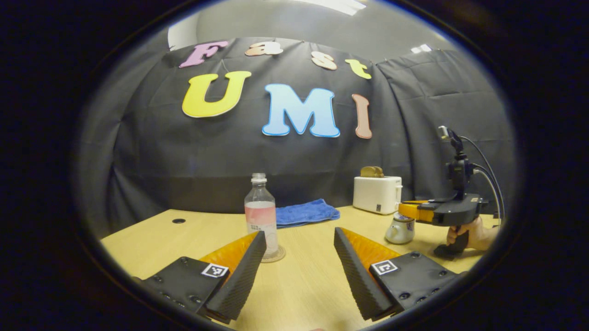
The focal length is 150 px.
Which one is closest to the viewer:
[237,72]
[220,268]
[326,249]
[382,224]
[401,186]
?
[220,268]

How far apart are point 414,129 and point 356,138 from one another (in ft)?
1.72

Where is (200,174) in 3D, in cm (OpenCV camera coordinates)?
(-42.3, 3.5, 56.8)

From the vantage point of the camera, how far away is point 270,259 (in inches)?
10.57

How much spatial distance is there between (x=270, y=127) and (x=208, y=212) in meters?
0.55

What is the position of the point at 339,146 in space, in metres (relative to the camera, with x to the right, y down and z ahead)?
(0.233, -0.124, 0.724)

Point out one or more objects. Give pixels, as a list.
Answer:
- water bottle (261,216)

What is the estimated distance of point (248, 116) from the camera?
0.62 metres

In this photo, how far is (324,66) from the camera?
736 mm

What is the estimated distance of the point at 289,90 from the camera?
66.0 centimetres

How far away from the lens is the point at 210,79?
57.4cm

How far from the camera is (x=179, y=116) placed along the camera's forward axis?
528mm

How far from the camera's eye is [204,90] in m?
0.57

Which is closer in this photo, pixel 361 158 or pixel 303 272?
pixel 303 272

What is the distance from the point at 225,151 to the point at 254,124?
7.46 inches

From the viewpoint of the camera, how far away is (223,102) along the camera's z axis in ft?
1.94

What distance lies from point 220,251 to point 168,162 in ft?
2.32

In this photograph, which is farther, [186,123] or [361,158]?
[361,158]
